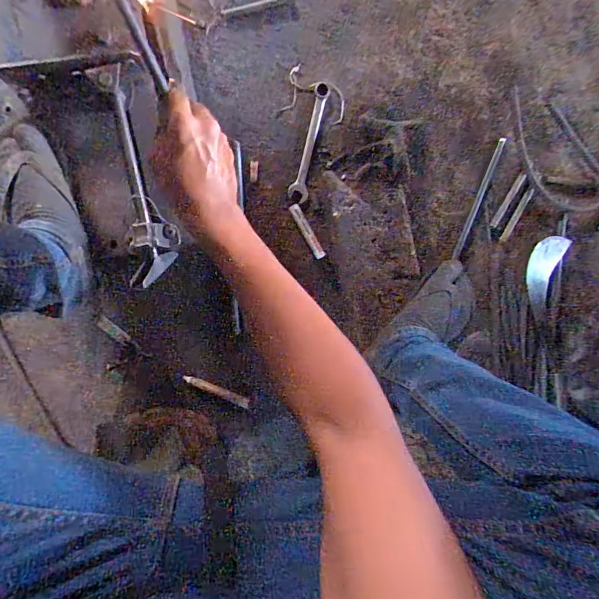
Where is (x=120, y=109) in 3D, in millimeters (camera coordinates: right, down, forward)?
(-241, -256, 550)

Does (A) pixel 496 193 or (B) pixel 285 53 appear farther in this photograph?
(A) pixel 496 193

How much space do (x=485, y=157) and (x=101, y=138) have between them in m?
0.640

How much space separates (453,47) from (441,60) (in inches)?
1.27

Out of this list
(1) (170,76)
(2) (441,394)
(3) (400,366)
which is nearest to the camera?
(2) (441,394)

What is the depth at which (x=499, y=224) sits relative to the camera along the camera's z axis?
2.521 ft

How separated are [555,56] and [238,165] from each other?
24.37 inches

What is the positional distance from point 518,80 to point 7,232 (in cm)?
83.7

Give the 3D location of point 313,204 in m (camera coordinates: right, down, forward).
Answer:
(0.024, -0.161, 0.692)

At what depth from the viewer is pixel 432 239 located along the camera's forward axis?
721mm

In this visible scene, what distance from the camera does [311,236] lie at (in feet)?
2.244

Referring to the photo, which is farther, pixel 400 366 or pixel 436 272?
pixel 436 272

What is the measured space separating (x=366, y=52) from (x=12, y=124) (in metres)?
0.566

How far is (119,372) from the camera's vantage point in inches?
27.11

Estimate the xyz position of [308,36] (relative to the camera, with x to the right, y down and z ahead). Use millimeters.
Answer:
(14, -436, 680)

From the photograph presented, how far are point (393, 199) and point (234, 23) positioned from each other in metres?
0.387

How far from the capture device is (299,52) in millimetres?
676

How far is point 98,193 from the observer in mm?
588

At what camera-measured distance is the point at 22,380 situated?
67.6cm

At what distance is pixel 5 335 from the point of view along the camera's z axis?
668mm

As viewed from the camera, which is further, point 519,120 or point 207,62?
point 519,120

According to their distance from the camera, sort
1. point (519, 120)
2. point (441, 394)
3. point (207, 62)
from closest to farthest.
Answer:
1. point (441, 394)
2. point (207, 62)
3. point (519, 120)

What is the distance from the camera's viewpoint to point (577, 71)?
29.85 inches
